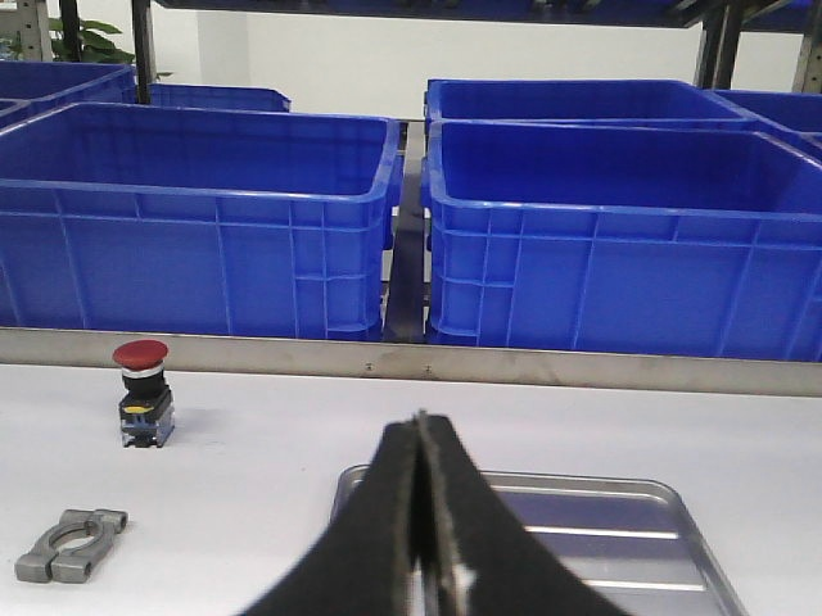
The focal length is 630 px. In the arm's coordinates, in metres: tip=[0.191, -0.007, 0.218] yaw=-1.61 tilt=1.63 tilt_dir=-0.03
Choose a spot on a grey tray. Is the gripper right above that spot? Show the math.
Grey tray: at (626, 533)
Where the gripper would land: below the image
Error right in the image ≈ 0.135 m
Error up in the image ≈ 0.245 m
Image right, in the arm's axes = (cos(yaw), sin(yaw)) = (cos(-1.61), sin(-1.61)) = (-0.039, -0.999)
Image up, in the arm's axes = (-sin(yaw), cos(yaw)) = (0.999, -0.039)
Move = error right * image right + error up * image up = 0.135 * (-0.039, -0.999) + 0.245 * (0.999, -0.039) = (0.239, -0.144) m
Target = tip + move = (0.191, -0.007) + (0.239, -0.144) = (0.430, -0.151) m
Length of the move = sqrt(0.239^2 + (-0.144)^2) = 0.279 m
Lined up (within 0.02 m)? 0.279 >= 0.02, so no
